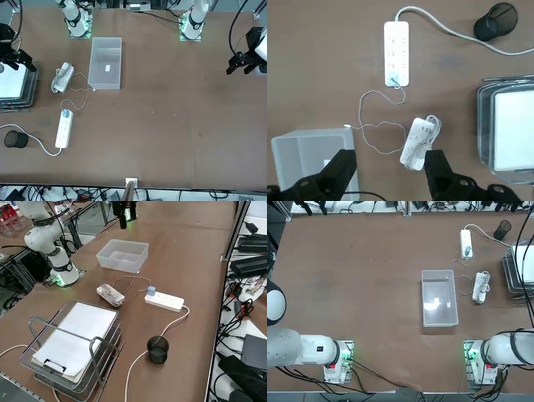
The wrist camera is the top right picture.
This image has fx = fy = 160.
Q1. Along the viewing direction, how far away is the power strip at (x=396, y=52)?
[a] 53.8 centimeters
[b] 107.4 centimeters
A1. a

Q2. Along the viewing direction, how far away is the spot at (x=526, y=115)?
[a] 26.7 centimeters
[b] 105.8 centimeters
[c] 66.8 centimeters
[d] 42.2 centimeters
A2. d

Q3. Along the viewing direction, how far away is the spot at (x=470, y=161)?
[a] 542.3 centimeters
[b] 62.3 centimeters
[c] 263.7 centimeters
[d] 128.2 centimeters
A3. b

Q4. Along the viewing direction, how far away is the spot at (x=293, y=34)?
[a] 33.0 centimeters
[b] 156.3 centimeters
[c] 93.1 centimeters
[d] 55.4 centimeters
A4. d

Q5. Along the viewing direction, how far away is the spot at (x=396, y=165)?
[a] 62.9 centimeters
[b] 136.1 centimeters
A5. a

